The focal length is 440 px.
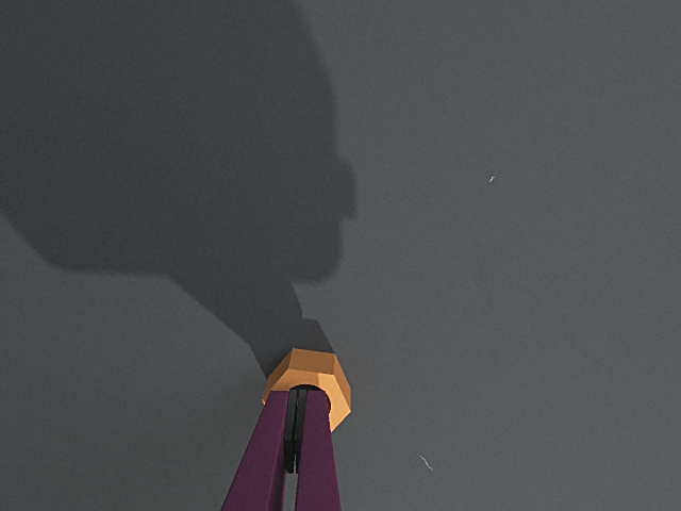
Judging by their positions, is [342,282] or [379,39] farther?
[342,282]

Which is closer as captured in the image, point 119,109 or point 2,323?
point 119,109

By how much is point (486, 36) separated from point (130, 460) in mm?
192

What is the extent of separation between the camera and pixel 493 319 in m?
0.149

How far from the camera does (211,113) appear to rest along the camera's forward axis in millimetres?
131

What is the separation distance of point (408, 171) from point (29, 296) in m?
0.134

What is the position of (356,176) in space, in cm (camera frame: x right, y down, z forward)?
(0.5, -2.5, 13.5)

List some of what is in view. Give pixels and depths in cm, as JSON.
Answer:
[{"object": "nut", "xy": [317, 374], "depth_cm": 14.1}]

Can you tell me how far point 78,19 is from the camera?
0.124 metres

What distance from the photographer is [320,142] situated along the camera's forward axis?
0.132 meters

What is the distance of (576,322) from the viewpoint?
149mm

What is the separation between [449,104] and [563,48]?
35mm

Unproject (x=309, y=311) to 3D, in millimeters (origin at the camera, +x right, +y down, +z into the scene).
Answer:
(-11, 19, 149)

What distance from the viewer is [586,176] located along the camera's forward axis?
0.440 feet

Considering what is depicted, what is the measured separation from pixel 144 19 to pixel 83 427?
144mm

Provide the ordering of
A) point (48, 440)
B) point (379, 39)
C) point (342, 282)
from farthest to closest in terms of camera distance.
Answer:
point (48, 440), point (342, 282), point (379, 39)

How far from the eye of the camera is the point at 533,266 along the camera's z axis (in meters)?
0.143

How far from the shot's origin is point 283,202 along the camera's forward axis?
0.453 feet
